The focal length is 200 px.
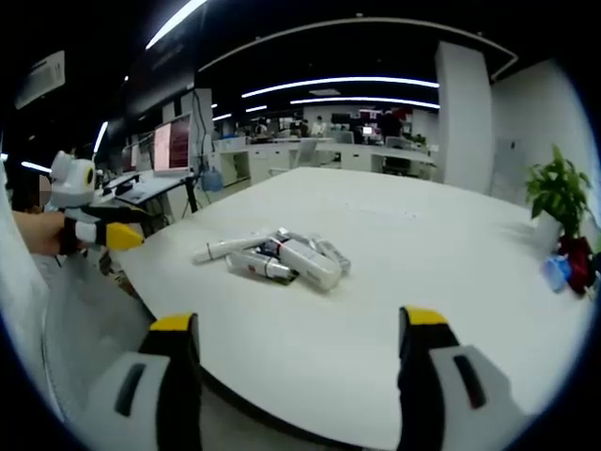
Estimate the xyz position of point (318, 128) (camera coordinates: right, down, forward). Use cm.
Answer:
(61.3, -293.5, 547.5)

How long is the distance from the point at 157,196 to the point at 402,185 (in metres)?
1.013

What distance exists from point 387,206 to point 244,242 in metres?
0.469

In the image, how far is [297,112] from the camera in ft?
18.029

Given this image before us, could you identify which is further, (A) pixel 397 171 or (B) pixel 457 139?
(A) pixel 397 171

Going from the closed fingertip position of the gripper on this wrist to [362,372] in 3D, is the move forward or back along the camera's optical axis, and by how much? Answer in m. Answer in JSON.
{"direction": "forward", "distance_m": 0.045}

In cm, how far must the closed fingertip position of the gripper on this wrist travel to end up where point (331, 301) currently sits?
17.4

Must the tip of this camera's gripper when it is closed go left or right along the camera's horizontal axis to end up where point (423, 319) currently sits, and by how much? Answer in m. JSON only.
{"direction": "right", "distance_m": 0.050}

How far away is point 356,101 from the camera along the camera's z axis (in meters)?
5.099

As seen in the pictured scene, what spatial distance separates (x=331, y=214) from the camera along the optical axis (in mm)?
570

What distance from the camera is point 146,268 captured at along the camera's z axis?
359 millimetres

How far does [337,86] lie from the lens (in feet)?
16.074

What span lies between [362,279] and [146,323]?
39.2cm

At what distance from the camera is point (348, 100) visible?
513.8 centimetres

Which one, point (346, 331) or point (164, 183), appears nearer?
point (346, 331)

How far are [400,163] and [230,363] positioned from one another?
3636mm

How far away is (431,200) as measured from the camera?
0.651 m

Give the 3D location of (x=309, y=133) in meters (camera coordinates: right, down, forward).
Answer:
(0.326, -2.756, 5.537)

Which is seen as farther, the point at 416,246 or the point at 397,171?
the point at 397,171

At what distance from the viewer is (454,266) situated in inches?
12.26

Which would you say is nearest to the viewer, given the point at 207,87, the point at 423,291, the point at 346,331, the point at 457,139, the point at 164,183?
the point at 346,331

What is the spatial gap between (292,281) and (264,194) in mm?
530

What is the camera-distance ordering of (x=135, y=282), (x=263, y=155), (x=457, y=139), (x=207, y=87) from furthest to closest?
(x=207, y=87)
(x=263, y=155)
(x=457, y=139)
(x=135, y=282)

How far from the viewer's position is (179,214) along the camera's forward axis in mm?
1960

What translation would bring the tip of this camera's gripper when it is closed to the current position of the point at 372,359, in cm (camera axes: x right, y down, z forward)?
(7.9, 10.9, 5.9)

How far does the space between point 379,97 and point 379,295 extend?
643.7cm

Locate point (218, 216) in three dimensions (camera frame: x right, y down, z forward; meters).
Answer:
(-0.264, -0.026, 0.611)
